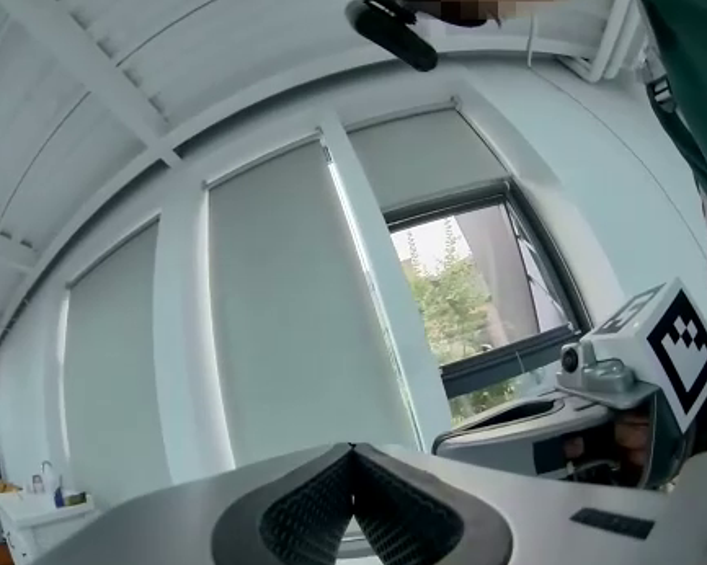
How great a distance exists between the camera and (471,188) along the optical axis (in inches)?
45.11

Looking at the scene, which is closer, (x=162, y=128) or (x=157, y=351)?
(x=157, y=351)

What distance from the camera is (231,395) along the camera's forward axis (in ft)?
3.057

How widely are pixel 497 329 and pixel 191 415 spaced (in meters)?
1.397

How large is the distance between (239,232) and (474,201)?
1.239 m

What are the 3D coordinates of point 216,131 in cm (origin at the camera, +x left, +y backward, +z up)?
(86.3, -139.8, 100.5)

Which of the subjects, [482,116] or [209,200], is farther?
[209,200]

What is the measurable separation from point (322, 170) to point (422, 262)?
718 mm

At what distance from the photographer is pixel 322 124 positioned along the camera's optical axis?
1203 mm

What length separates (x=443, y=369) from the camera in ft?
2.950

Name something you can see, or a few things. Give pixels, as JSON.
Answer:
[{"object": "tall window", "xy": [477, 299]}]

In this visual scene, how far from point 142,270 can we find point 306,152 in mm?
1265

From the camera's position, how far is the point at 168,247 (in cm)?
112.0

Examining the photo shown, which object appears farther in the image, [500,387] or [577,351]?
[500,387]

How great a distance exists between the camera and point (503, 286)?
114.9 centimetres

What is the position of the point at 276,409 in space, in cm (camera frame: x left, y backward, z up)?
(31.3, -88.3, -50.4)

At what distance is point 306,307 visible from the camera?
102.8cm

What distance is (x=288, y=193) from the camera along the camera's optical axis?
1292 millimetres
